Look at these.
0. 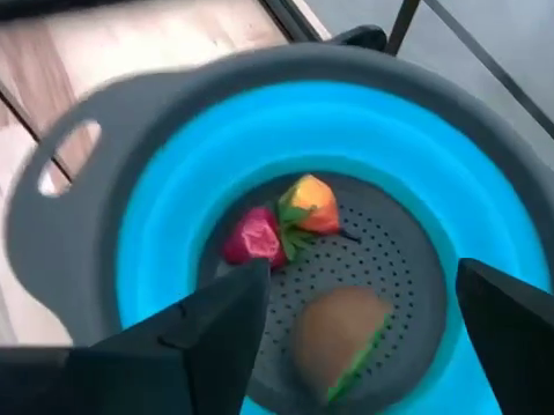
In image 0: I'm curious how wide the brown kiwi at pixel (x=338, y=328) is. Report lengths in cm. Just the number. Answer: 5.1
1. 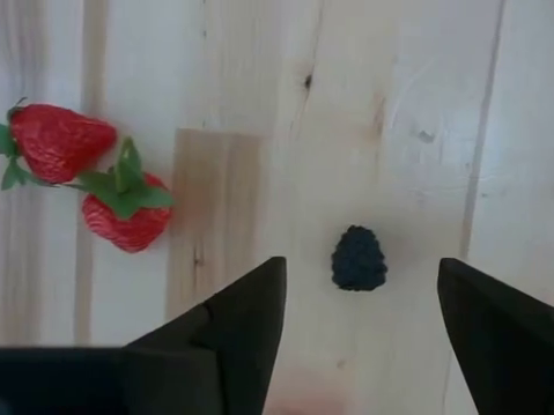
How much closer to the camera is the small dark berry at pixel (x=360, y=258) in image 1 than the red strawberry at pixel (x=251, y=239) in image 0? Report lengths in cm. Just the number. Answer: 4.0
